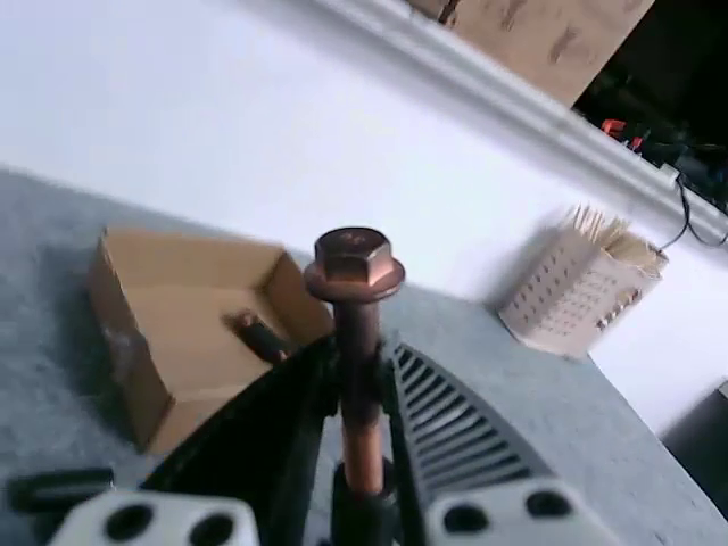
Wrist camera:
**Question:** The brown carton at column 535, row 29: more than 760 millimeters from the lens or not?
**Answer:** no

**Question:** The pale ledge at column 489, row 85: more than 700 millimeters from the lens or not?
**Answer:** no

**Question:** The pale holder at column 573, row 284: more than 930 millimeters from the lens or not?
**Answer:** no

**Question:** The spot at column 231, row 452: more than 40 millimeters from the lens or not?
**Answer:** yes

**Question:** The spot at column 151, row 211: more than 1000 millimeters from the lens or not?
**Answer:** no

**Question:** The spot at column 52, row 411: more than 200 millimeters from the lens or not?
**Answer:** yes

